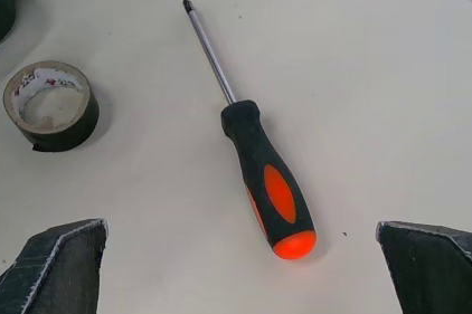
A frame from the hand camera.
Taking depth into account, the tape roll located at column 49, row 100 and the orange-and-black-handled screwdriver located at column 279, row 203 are 15 centimeters apart.
